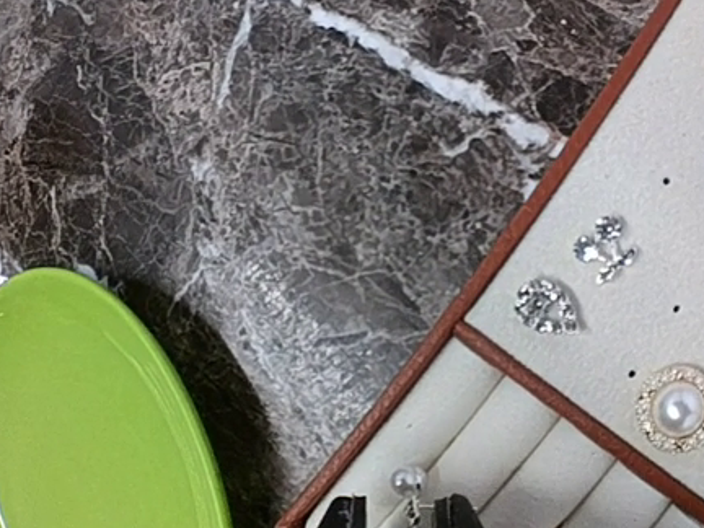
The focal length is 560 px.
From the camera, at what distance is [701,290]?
85 mm

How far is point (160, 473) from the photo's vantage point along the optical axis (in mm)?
150

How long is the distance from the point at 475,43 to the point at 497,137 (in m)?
0.027

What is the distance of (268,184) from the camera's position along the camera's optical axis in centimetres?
15.1

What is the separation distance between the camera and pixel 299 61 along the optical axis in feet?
0.501

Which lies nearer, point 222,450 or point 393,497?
point 393,497

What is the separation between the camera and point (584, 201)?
0.096 m

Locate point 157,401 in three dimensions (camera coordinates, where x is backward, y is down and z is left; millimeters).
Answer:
(-148, 39, 55)

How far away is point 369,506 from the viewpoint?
0.354 ft

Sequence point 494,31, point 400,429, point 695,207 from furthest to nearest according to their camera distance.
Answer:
point 494,31 > point 400,429 > point 695,207

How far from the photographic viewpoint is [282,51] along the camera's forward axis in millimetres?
155

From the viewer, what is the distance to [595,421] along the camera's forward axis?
9.1 cm

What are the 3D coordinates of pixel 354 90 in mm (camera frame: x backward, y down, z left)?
(-144, -46, 0)

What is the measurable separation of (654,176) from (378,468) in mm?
78

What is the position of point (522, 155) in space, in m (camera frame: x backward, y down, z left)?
(-0.124, -0.025, -0.040)

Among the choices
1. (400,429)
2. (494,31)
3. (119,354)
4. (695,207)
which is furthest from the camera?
(119,354)

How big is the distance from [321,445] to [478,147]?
8.3 centimetres

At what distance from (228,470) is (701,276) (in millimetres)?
127

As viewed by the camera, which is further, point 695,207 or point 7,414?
point 7,414

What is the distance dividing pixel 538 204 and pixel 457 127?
4.1 cm

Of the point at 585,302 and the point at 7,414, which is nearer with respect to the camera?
the point at 585,302

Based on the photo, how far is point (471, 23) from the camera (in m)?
0.133

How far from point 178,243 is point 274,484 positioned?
0.075m
